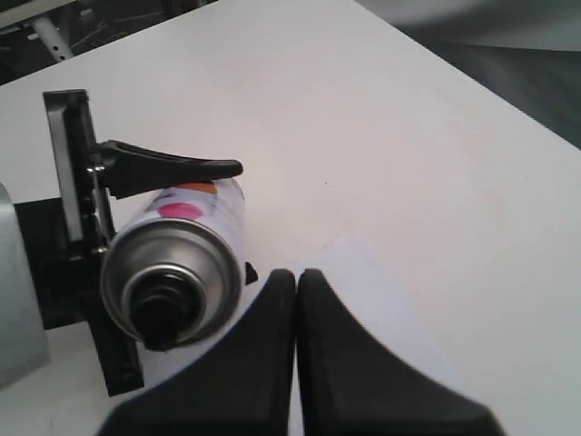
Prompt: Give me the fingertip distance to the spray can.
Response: 7.8 cm

